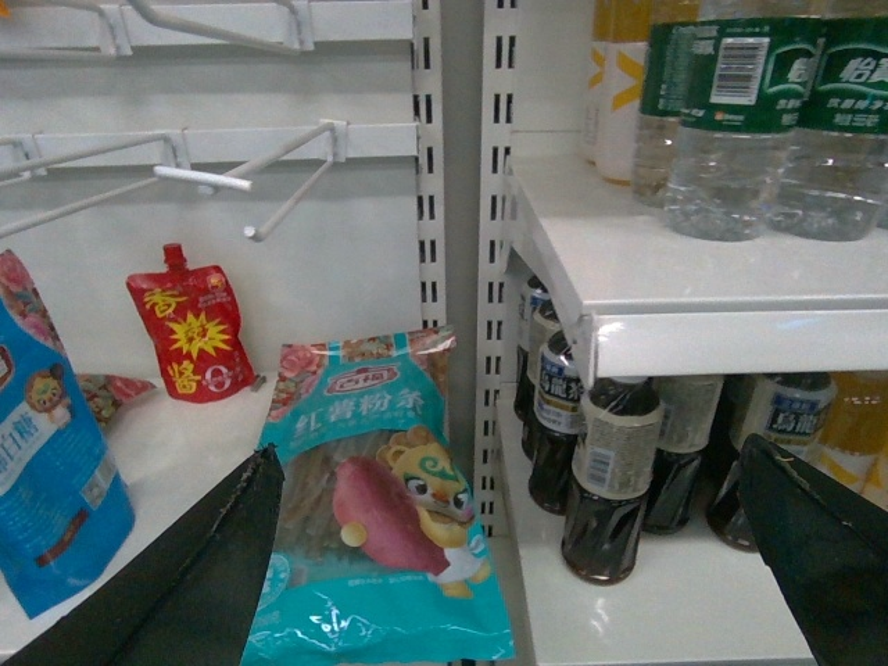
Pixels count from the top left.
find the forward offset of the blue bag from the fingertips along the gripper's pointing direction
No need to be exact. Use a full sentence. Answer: The forward distance from the fingertips along the approach axis to the blue bag is 215 mm.
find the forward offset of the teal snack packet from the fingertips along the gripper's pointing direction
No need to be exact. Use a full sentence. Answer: The forward distance from the fingertips along the approach axis to the teal snack packet is 200 mm.
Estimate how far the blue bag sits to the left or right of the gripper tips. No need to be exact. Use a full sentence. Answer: Seen from the wrist camera, the blue bag is offset from the fingertips by 291 mm to the left.
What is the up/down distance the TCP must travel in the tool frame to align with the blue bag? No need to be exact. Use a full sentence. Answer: The gripper's vertical error to the blue bag, expressed in its own frame, is 203 mm down.
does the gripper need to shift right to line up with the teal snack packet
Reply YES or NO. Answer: NO
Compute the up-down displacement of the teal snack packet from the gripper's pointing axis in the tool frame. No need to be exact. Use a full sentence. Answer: Relative to where the jaws point in the wrist view, the teal snack packet is 244 mm down.
